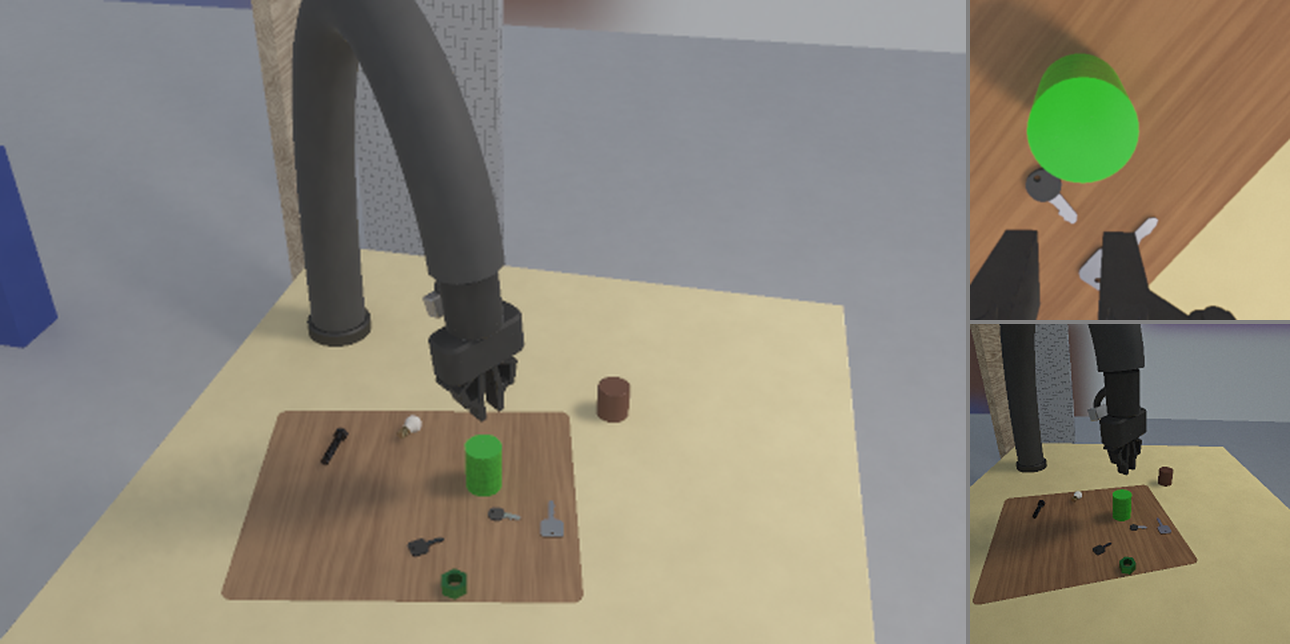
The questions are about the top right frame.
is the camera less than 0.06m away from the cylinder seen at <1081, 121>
No.
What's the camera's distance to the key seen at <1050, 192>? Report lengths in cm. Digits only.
22.7
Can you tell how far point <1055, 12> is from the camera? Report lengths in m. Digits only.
0.195
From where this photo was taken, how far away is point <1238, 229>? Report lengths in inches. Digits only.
10.1
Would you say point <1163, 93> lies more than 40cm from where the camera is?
No.
